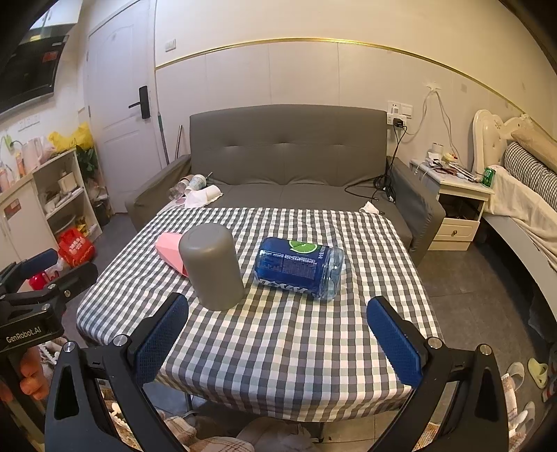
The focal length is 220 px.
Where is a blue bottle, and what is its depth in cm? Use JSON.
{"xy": [302, 267], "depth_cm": 25.6}
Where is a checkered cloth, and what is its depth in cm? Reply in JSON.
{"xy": [287, 355], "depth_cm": 21.3}
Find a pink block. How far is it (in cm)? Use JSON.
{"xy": [167, 242], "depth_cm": 31.9}
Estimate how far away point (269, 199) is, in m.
1.02
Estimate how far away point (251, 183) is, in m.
1.20
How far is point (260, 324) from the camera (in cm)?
25.0
